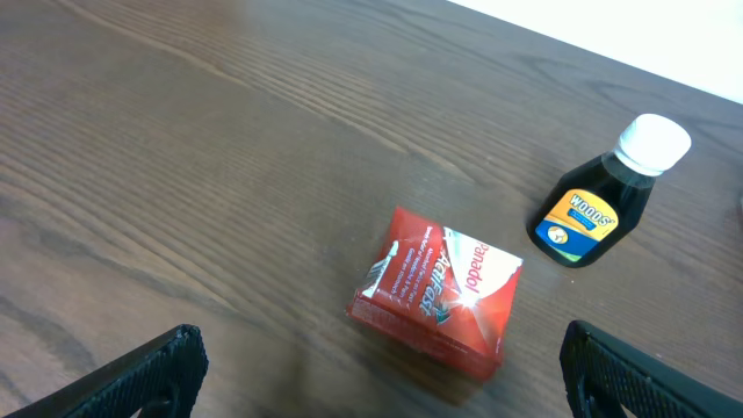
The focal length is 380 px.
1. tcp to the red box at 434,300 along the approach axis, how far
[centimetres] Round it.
9 centimetres
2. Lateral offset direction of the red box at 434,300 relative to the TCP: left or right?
right
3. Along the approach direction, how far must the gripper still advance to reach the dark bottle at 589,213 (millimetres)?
139 millimetres
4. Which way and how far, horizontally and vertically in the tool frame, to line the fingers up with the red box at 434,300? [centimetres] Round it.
3 centimetres right and 6 centimetres down
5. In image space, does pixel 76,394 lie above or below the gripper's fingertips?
below
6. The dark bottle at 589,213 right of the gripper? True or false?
true
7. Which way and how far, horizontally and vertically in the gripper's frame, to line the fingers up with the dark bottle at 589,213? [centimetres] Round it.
13 centimetres right and 3 centimetres down
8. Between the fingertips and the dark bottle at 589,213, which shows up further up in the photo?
the dark bottle at 589,213
